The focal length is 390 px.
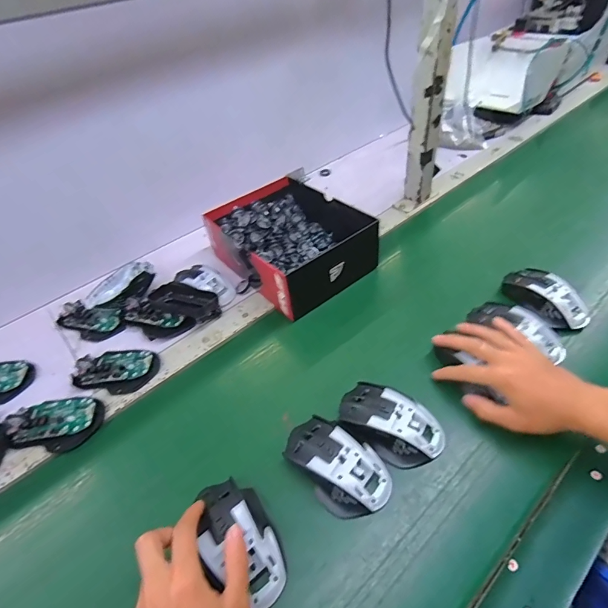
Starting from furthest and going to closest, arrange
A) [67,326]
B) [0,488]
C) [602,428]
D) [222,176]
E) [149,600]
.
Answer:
[222,176] > [67,326] > [0,488] > [602,428] > [149,600]

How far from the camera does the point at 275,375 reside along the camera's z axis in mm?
912

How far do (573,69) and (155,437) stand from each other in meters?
1.31

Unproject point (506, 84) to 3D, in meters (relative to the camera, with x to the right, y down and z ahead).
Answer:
(0.550, -0.596, 1.057)

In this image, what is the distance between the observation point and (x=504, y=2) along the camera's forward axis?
3.756 feet

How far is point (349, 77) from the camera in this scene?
2.805ft

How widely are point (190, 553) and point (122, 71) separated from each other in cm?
82.5

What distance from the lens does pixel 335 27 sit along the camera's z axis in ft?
2.57

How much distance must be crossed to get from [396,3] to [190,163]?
527 mm

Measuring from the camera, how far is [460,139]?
0.92 metres

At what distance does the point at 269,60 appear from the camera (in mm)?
829

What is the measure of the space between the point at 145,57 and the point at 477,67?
0.85 m

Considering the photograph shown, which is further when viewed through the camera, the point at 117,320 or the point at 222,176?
the point at 222,176

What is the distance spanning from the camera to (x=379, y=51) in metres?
0.80

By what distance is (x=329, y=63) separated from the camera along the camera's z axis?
0.84 m

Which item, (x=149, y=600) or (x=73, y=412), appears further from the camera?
(x=73, y=412)

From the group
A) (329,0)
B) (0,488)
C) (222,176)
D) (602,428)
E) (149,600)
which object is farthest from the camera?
(222,176)

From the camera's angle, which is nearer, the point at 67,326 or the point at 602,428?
the point at 602,428

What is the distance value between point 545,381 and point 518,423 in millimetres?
51

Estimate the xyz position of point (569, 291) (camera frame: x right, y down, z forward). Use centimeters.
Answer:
(35.9, -1.8, 52.5)

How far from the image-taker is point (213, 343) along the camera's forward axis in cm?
56.4

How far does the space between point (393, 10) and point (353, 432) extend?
2.536 feet

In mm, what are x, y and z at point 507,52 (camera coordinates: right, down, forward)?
(547, -675, 1042)
